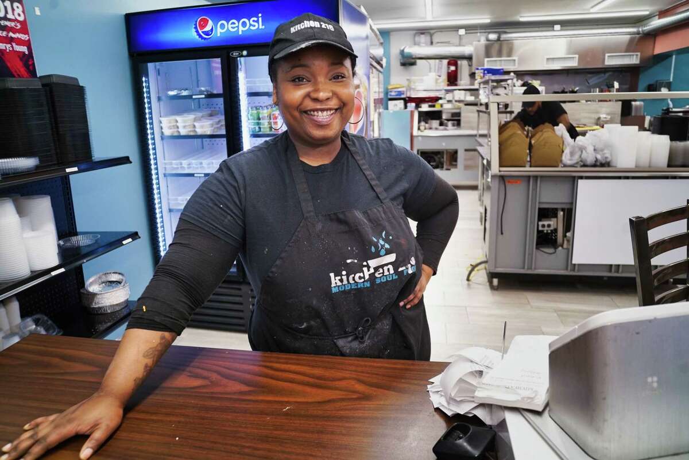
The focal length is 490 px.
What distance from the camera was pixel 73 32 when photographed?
316cm

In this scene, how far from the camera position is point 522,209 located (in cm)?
430

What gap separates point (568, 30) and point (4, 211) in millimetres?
12309

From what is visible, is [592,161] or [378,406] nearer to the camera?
[378,406]

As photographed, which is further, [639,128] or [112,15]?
[639,128]

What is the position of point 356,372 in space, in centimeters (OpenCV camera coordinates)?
(3, 36, 125)

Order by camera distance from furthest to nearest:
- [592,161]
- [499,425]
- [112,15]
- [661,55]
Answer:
[661,55]
[592,161]
[112,15]
[499,425]

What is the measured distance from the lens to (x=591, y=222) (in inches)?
162

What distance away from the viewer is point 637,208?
4047 mm

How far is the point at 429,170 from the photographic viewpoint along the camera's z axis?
1769 mm

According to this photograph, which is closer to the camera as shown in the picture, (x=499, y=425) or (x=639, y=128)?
(x=499, y=425)

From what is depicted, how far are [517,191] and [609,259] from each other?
38.0 inches

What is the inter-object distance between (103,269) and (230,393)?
268 centimetres

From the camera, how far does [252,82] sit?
156 inches

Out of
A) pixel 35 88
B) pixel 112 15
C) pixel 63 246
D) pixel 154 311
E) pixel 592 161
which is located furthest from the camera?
pixel 592 161

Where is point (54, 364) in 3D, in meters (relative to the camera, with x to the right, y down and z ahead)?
(-0.80, 0.37, 1.36)

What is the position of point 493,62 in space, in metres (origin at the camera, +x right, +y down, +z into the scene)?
(3.26, -3.65, 10.70)

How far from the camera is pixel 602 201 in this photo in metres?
4.08

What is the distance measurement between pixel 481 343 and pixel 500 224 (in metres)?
1.30

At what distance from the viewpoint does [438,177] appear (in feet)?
6.16

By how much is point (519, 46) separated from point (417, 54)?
233cm

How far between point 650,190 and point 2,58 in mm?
4492

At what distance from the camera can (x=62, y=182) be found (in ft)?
9.11
